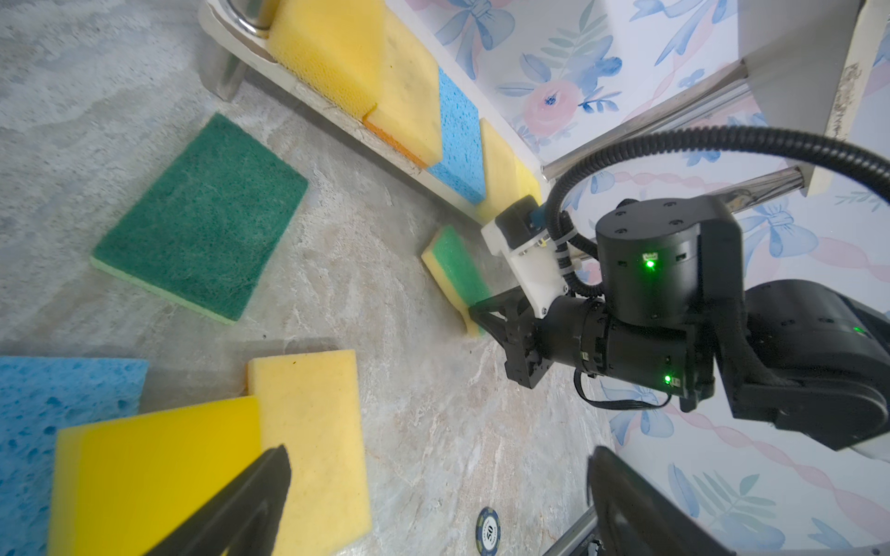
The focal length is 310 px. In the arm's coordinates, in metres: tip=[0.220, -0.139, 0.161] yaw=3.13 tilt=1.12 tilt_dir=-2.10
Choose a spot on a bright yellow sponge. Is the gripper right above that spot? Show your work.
Bright yellow sponge: pixel (154, 466)
Going straight down, the gripper lands at: (251, 454)
Gap right in the image ~ -0.051 m
Gap up in the image ~ -0.002 m
Image right, in the arm's axes = (cos(yaw), sin(yaw)) = (cos(3.13), sin(3.13)) = (-1.000, 0.012)
Image up, in the arm's axes = (-sin(yaw), cos(yaw)) = (-0.012, -1.000)
Move = gap right * image right + gap up * image up = -0.051 * (-1.000, 0.012) + (-0.002) * (-0.012, -1.000) = (0.051, 0.001) m
Target = tip + move = (0.220, -0.139) + (0.051, 0.001) = (0.271, -0.138) m
Distance to move = sqrt(0.051**2 + 0.001**2) = 0.051 m
Lined up (within 0.02 m)? 0.051 >= 0.02, so no
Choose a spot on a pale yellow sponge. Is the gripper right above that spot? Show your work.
Pale yellow sponge: pixel (312, 434)
Going straight down, the gripper lands at: (251, 454)
Gap right in the image ~ 0.028 m
Gap up in the image ~ 0.010 m
Image right, in the arm's axes = (cos(yaw), sin(yaw)) = (cos(3.13), sin(3.13)) = (-1.000, 0.012)
Image up, in the arm's axes = (-sin(yaw), cos(yaw)) = (-0.012, -1.000)
Move = gap right * image right + gap up * image up = 0.028 * (-1.000, 0.012) + 0.010 * (-0.012, -1.000) = (-0.028, -0.010) m
Target = tip + move = (0.220, -0.139) + (-0.028, -0.010) = (0.192, -0.149) m
Distance to move = sqrt((-0.028)**2 + (-0.010)**2) = 0.030 m
Lined up (within 0.02 m)? 0.030 >= 0.02, so no
